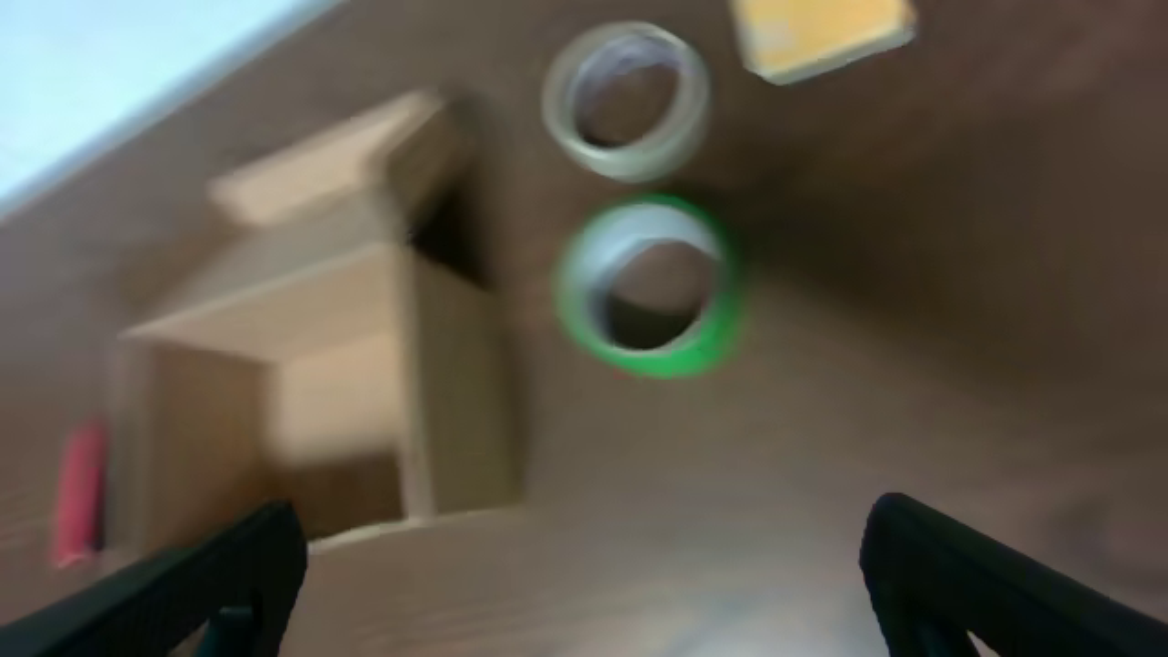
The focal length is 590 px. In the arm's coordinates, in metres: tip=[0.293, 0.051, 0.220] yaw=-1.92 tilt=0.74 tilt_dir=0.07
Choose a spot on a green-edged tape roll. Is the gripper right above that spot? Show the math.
Green-edged tape roll: at (650, 219)
Where the gripper would land: (735, 495)
Gap right in the picture ~ -0.034 m
Gap up in the picture ~ 0.143 m
Picture right, in the arm's axes = (cos(yaw), sin(yaw)) = (cos(-1.92), sin(-1.92)) = (-0.342, -0.940)
Picture up, in the arm's axes = (-sin(yaw), cos(yaw)) = (0.940, -0.342)
Move = gap right * picture right + gap up * picture up = -0.034 * (-0.342, -0.940) + 0.143 * (0.940, -0.342) = (0.146, -0.017) m
Target = tip + move = (0.293, 0.051) + (0.146, -0.017) = (0.439, 0.034) m
Length of the move = sqrt(0.146**2 + (-0.017)**2) = 0.147 m
Lined up (within 0.02 m)? 0.147 >= 0.02, so no
